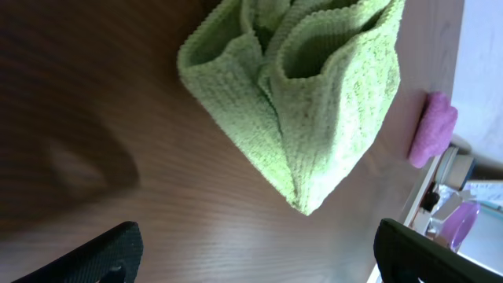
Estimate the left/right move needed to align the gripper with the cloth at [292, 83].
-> 16 millimetres right.
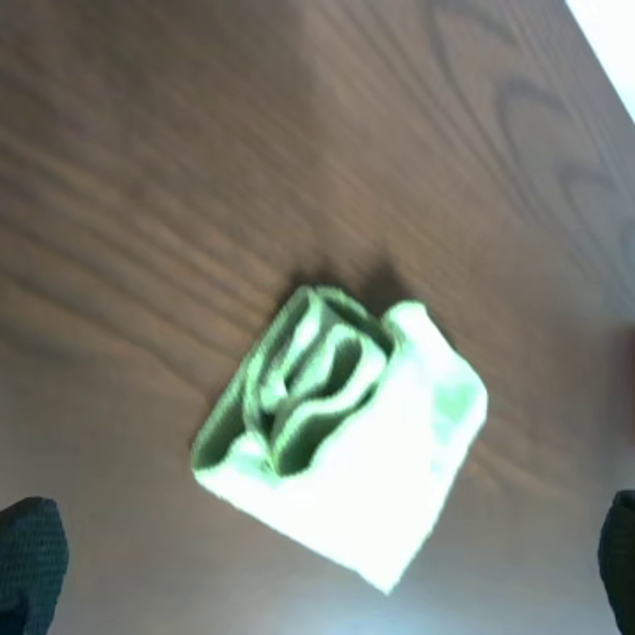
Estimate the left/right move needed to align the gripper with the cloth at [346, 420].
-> 11 millimetres right.
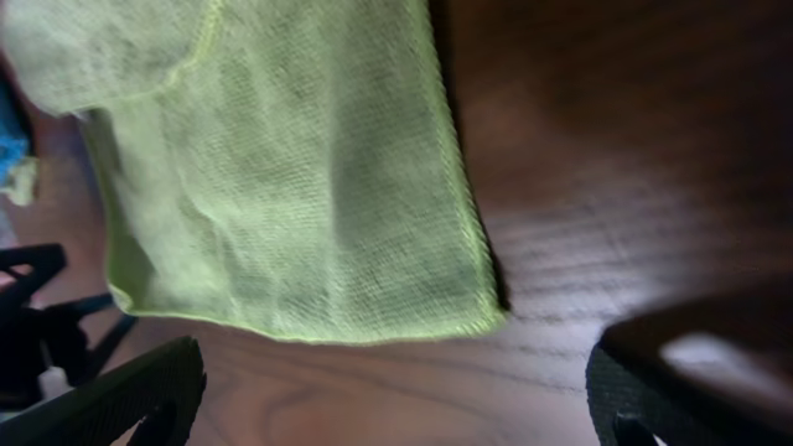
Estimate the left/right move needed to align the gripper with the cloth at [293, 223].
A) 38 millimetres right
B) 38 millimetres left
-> B
